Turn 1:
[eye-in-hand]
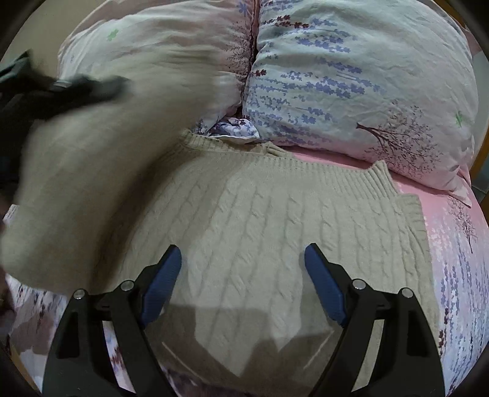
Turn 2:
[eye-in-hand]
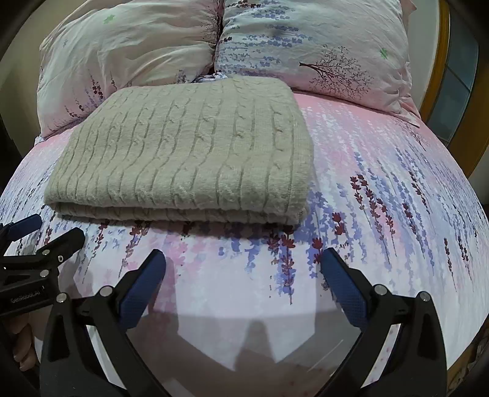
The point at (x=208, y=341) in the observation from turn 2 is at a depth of 80 mm.
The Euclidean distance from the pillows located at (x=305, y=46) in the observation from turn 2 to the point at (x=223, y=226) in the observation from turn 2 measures 302 mm.
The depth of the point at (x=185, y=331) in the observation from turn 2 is 83 mm.
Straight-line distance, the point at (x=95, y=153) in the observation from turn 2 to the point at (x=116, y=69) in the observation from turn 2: 240 mm.
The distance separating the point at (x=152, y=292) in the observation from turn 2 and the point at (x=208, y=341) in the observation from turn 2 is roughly 41 mm.
